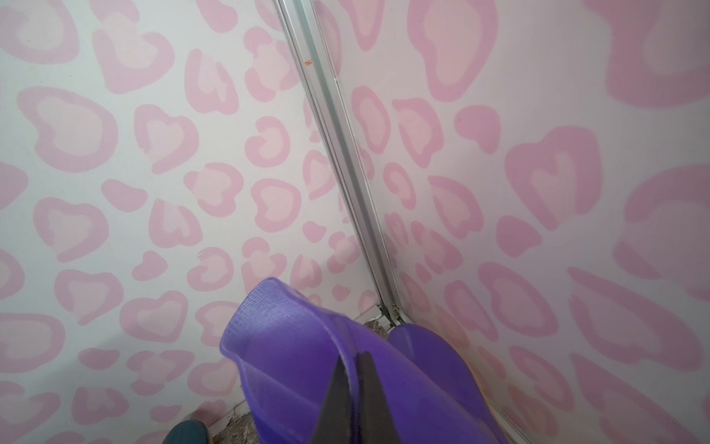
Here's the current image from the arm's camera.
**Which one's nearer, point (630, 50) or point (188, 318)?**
point (630, 50)

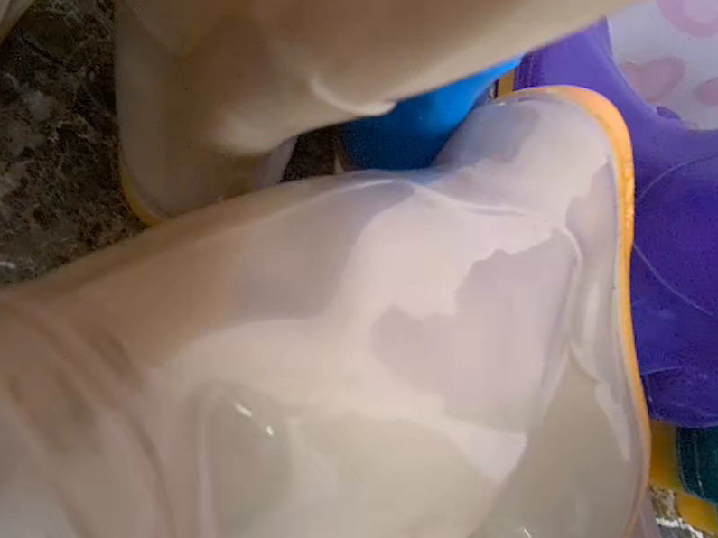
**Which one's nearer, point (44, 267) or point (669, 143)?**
point (44, 267)

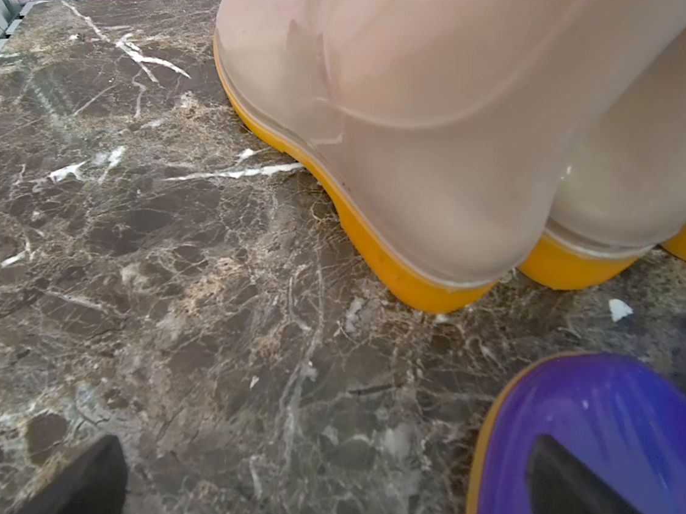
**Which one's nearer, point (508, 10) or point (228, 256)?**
point (508, 10)

